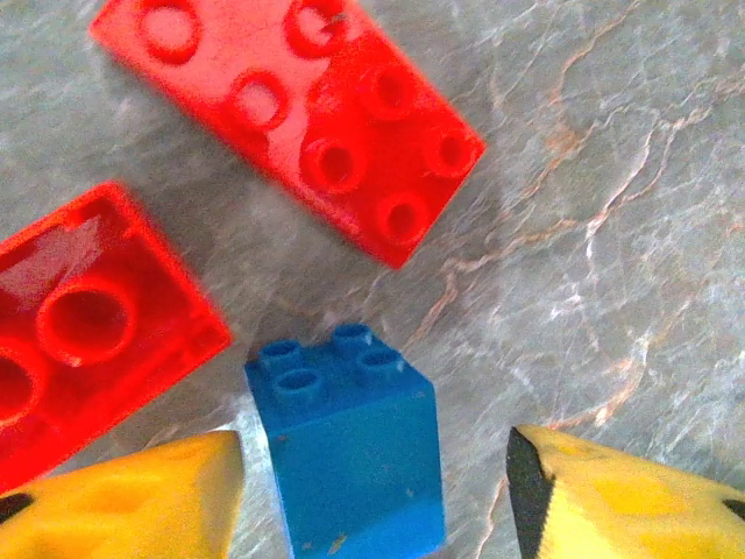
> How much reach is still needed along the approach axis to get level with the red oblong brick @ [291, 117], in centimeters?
1.0 centimeters
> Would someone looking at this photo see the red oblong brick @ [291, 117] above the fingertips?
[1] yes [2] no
[1]
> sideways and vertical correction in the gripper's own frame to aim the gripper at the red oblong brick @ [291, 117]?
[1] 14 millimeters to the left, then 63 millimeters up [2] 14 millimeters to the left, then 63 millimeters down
[1]
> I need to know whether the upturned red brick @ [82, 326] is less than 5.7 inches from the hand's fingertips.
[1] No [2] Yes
[2]
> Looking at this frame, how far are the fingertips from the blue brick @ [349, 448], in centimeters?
1.4 centimeters
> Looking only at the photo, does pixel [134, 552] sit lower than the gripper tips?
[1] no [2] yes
[2]
